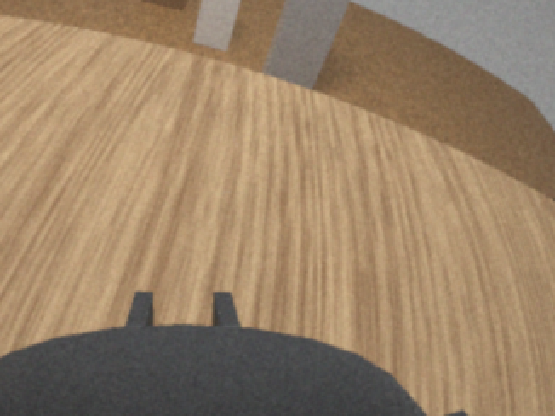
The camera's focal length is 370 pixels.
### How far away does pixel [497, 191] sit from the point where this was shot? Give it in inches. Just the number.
15.5

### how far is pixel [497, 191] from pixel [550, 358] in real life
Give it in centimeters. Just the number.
20.1

